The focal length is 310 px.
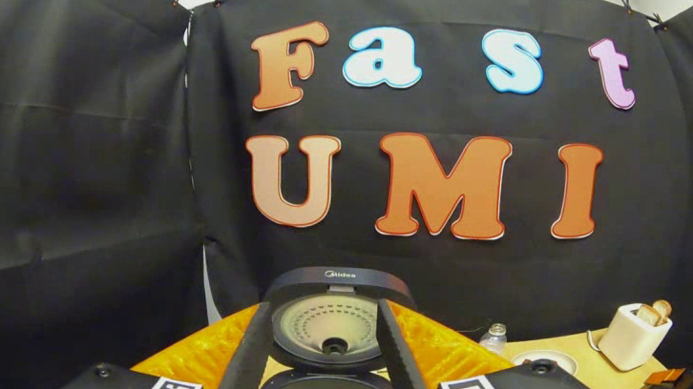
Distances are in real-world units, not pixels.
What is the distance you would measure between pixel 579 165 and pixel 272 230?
935mm

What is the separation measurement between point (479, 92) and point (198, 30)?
3.545 feet

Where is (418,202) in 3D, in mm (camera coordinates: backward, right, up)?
(-795, 192, -25)

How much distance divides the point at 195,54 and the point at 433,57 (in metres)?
0.884

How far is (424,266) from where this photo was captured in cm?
80.1

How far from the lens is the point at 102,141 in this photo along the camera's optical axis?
63.0 centimetres

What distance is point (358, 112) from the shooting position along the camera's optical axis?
835 mm

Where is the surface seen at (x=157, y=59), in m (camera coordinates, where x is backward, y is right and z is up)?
(-0.827, -0.657, 0.540)

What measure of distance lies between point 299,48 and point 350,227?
0.661m

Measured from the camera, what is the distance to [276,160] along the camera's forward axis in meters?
0.929

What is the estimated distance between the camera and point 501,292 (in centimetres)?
73.1

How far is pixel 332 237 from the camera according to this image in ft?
2.915

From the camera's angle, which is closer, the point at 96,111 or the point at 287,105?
the point at 96,111

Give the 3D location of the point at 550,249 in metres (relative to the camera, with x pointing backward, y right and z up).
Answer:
(-0.684, 0.556, -0.174)

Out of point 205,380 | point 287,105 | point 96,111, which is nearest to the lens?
point 205,380

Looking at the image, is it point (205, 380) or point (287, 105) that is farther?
point (287, 105)

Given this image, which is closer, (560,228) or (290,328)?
(290,328)

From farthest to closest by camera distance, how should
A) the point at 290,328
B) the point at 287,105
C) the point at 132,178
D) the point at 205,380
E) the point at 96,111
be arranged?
the point at 287,105 > the point at 132,178 > the point at 96,111 > the point at 290,328 > the point at 205,380

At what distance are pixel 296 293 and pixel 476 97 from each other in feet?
2.281

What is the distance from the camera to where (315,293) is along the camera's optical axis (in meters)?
0.371

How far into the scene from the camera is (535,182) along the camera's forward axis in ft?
2.269

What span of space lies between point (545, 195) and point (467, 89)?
383mm

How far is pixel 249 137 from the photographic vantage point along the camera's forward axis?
95.4 centimetres
